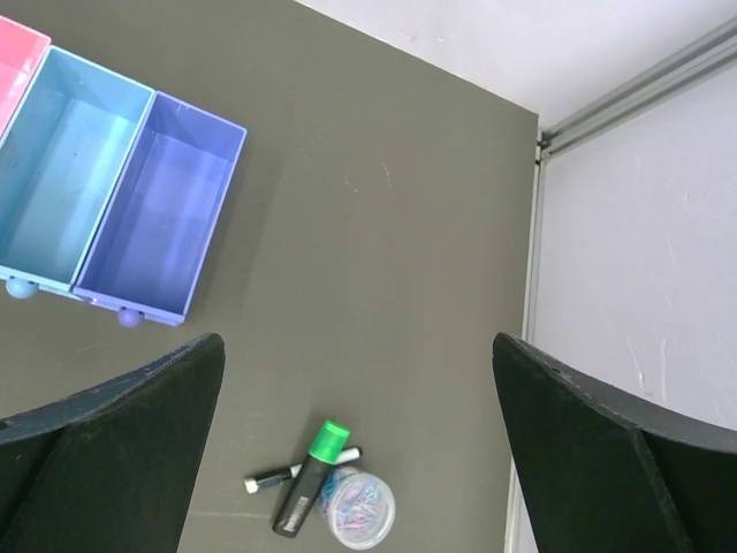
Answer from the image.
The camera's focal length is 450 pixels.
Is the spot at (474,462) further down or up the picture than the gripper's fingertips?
down
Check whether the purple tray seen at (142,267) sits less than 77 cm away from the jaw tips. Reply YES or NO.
YES
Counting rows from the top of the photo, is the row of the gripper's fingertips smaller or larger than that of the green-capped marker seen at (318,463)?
smaller
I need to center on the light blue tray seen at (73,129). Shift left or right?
left
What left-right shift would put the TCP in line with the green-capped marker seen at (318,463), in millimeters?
40 mm left
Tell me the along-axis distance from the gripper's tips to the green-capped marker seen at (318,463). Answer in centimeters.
5.1 cm
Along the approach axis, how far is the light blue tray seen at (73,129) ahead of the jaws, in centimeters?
26.6 cm
